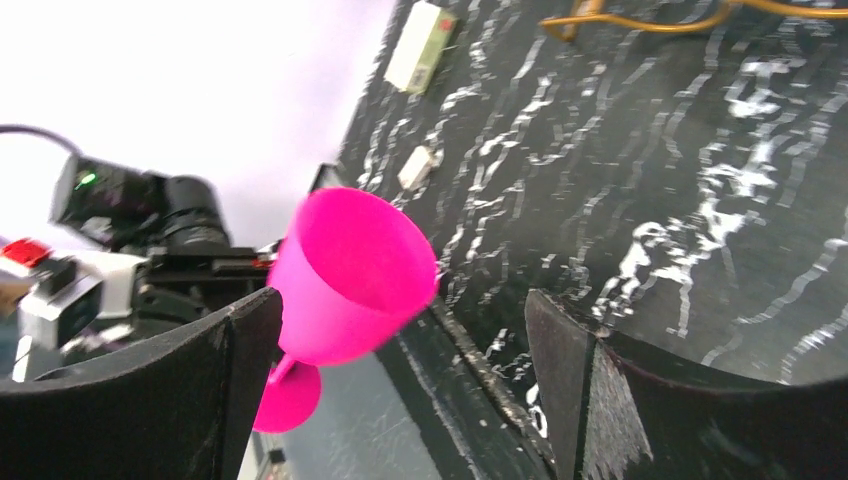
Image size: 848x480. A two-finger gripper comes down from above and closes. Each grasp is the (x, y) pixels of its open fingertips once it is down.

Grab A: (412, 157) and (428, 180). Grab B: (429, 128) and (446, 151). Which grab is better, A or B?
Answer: A

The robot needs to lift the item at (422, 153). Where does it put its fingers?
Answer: [[423, 137], [426, 192]]

